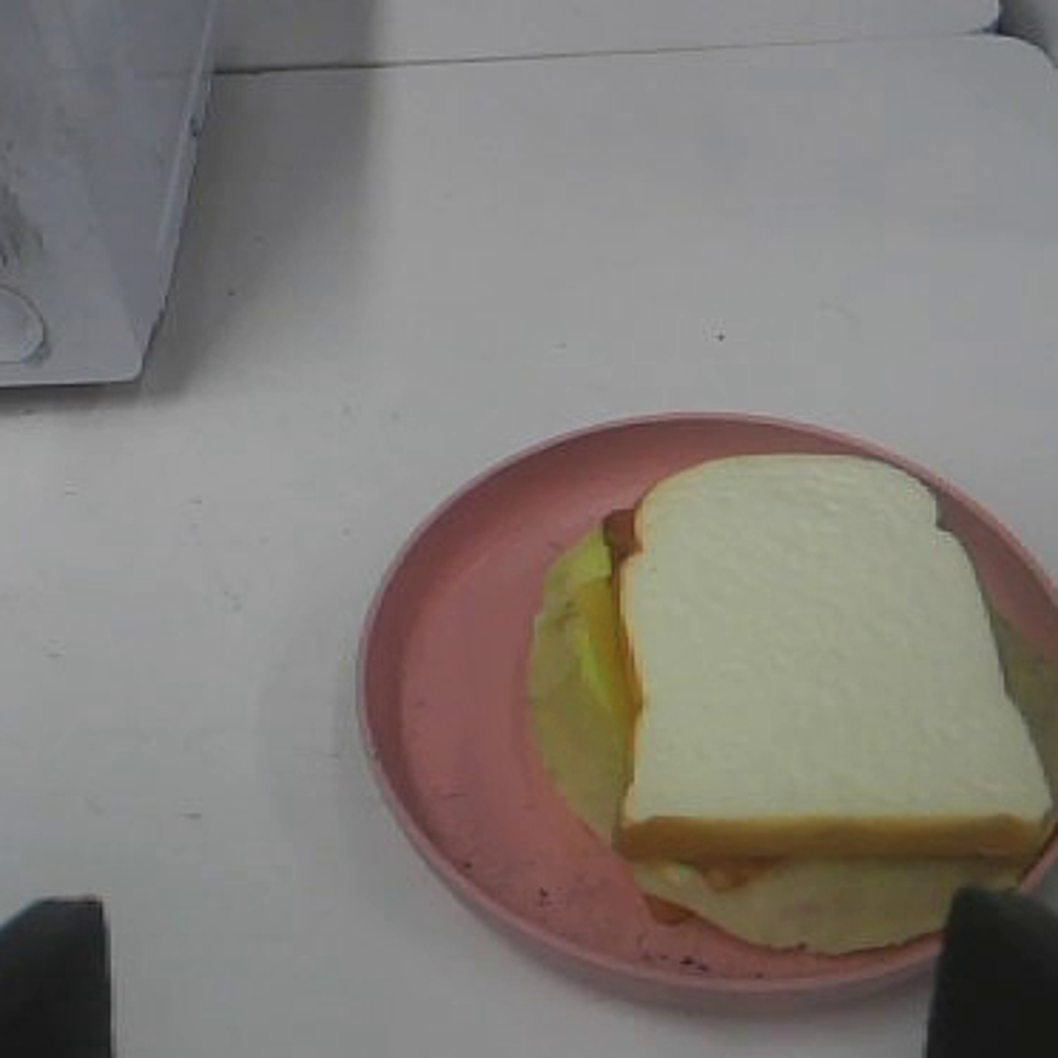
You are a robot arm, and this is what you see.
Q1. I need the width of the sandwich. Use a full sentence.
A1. Measured across, the sandwich comes to 5.0 inches.

